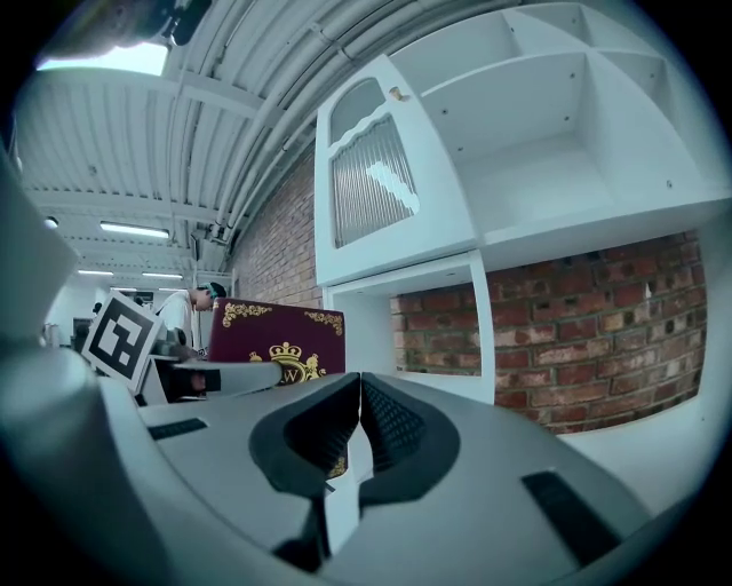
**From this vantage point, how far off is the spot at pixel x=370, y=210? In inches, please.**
11.0 in

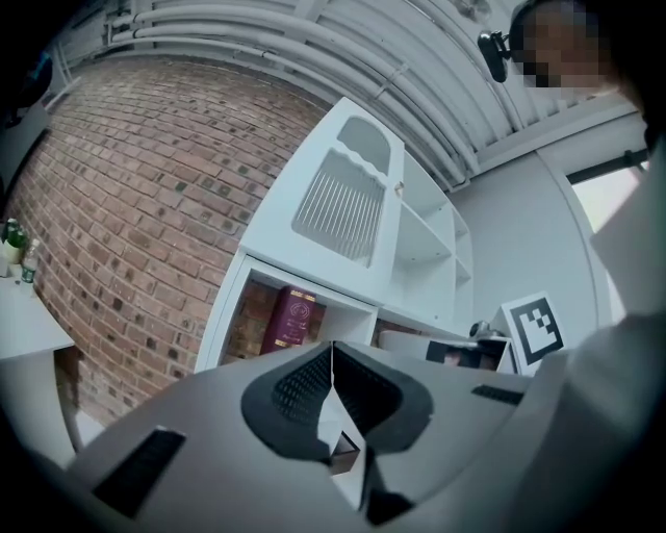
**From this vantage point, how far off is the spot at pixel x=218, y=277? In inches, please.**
17.3 in

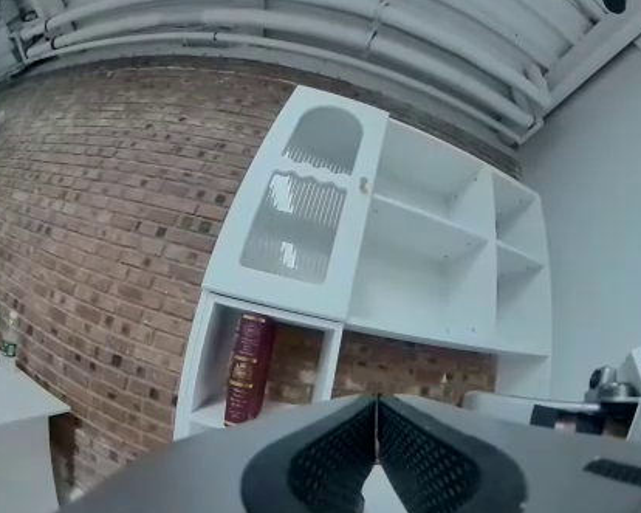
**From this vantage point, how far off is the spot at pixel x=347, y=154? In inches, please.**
24.0 in

